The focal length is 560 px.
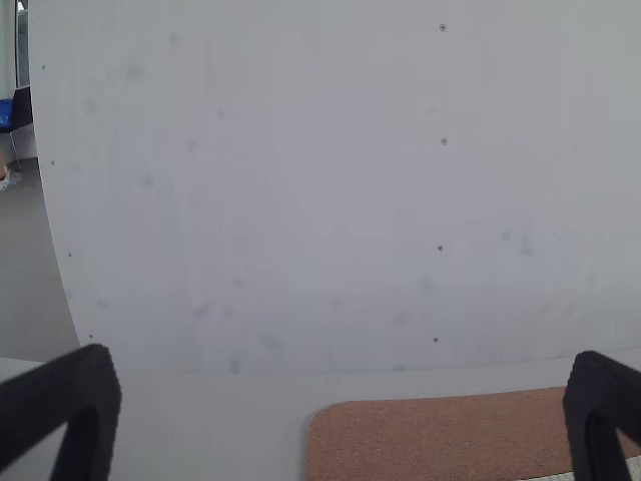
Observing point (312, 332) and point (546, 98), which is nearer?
point (546, 98)

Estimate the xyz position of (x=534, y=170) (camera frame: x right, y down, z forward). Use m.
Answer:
(0.208, -0.087, 0.573)

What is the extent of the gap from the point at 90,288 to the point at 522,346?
570 millimetres

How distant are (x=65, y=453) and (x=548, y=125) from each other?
56.7cm

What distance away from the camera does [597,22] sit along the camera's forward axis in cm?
49.0

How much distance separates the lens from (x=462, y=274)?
63.1 cm

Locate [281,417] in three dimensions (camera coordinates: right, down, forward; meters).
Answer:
(-0.055, 0.145, 0.459)

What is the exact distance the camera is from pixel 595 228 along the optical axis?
607 mm

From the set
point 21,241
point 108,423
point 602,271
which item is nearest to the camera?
point 108,423

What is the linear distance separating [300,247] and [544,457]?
351mm

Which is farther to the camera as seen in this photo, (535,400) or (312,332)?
(312,332)

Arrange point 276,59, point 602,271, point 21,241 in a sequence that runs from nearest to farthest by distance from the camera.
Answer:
point 276,59 < point 602,271 < point 21,241

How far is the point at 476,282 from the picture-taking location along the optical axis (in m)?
0.638

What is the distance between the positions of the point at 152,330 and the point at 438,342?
1.200 ft

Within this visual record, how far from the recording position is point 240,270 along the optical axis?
24.74 inches

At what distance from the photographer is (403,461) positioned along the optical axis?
40.0 cm

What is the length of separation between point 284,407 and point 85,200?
1.131ft

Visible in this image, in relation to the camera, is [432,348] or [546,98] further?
[432,348]

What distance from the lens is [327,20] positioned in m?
0.502

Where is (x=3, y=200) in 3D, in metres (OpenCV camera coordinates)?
(-0.630, -0.091, 0.826)

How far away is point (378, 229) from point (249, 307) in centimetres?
18.0

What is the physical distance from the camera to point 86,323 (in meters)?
0.672

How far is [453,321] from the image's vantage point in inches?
26.14
